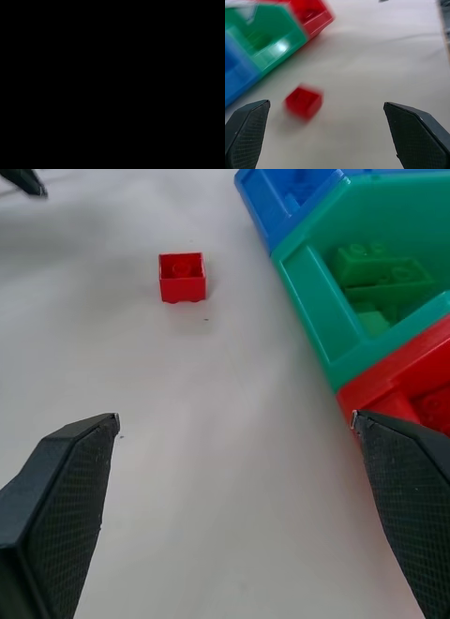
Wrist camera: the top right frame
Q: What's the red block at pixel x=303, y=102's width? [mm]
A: 34 millimetres, roughly.
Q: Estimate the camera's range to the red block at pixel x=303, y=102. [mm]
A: Close to 177 millimetres.
